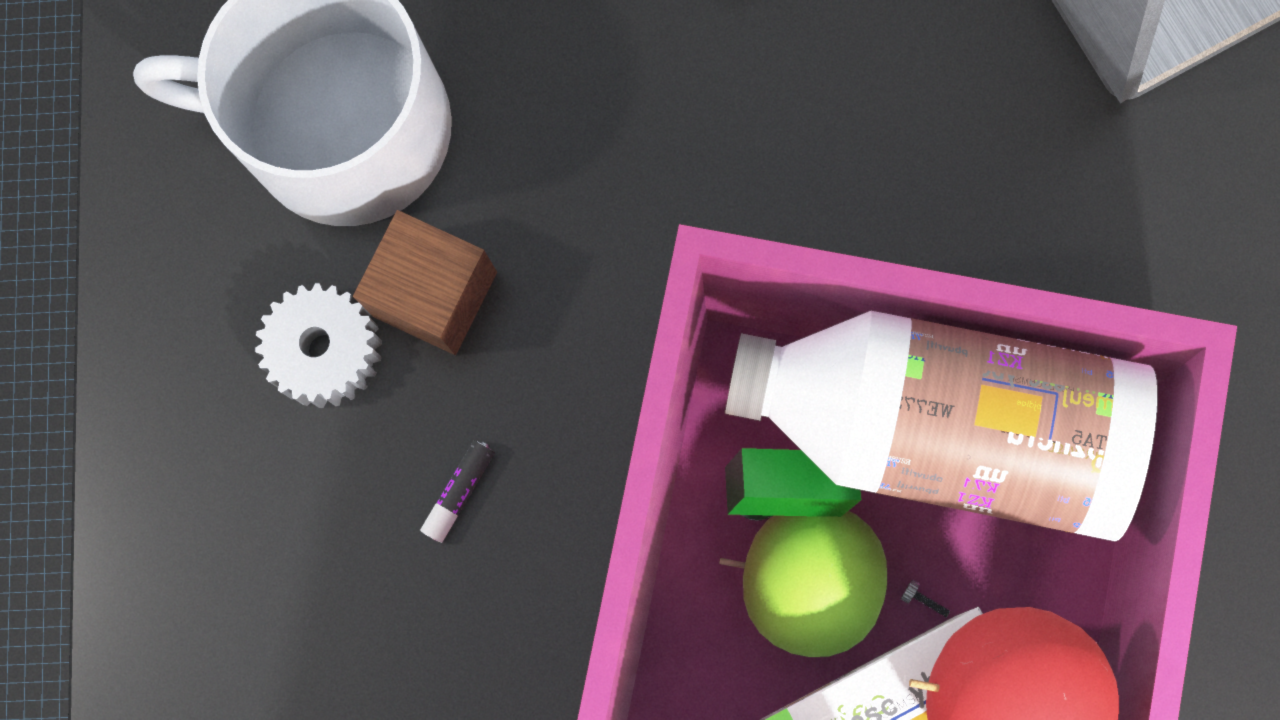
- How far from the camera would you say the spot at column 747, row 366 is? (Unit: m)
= 0.658
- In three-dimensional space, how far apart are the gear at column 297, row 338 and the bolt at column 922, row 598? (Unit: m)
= 0.280
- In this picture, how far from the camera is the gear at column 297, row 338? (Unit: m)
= 0.769
